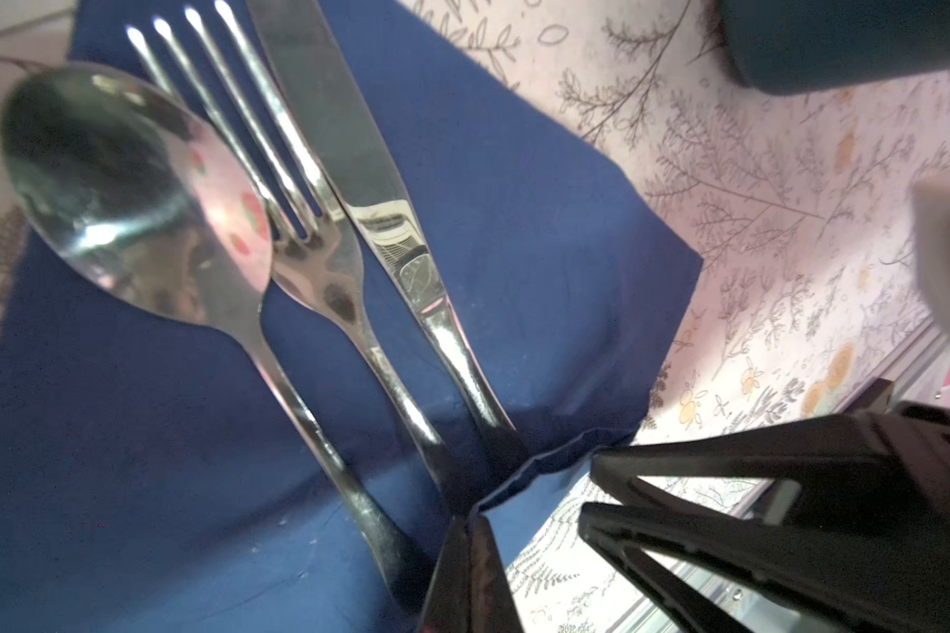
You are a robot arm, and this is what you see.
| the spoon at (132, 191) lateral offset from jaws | Left by 6.0 cm. |
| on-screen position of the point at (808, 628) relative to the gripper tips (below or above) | Below. |
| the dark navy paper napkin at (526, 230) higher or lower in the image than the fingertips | Higher. |
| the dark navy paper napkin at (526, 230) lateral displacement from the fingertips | Right by 2.0 cm. |
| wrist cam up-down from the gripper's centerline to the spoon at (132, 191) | Up by 8.0 cm. |
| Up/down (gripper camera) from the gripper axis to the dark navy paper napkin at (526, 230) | Up. |
